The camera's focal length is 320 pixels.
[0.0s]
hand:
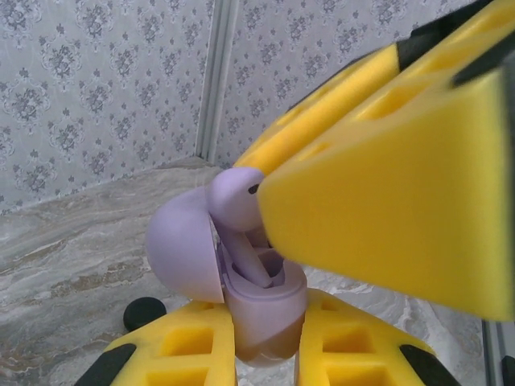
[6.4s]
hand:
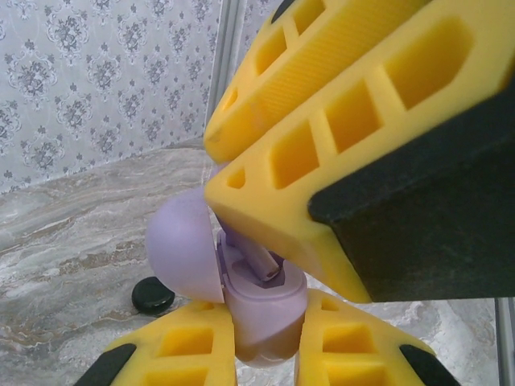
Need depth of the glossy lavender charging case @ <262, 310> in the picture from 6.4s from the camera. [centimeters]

7.5 centimetres

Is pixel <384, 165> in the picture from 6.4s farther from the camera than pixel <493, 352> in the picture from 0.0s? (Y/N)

N

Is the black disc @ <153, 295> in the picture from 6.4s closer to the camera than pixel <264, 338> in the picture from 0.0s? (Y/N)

N

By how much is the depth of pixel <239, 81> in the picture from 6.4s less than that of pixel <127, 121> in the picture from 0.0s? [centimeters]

57.3 centimetres

